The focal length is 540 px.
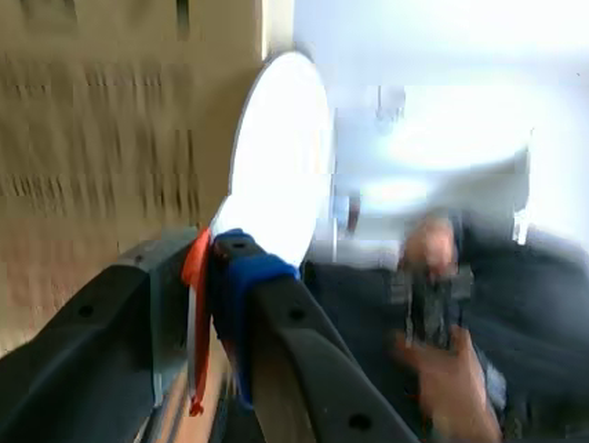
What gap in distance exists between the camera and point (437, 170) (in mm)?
2915

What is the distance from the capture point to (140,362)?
3.47 inches

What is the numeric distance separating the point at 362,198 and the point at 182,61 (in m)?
3.005

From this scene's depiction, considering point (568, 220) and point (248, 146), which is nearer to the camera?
point (248, 146)

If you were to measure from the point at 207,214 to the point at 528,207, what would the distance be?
2.649m

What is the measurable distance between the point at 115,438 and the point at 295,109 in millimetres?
111

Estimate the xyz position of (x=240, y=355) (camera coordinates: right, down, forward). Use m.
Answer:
(-0.010, 0.024, 0.095)

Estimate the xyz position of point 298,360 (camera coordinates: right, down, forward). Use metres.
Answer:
(0.000, 0.018, 0.071)

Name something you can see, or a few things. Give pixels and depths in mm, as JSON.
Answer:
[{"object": "white disc", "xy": [280, 149], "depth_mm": 166}]

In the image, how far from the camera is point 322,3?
2.153 meters

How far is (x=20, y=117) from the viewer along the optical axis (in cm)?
14.4

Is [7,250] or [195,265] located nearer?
[195,265]

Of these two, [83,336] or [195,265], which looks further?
[195,265]

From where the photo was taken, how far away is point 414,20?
2.231 m

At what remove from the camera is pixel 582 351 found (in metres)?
0.974

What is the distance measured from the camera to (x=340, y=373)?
0.227 ft

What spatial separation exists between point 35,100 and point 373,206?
9.993 ft

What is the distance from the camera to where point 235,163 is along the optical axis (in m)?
0.136
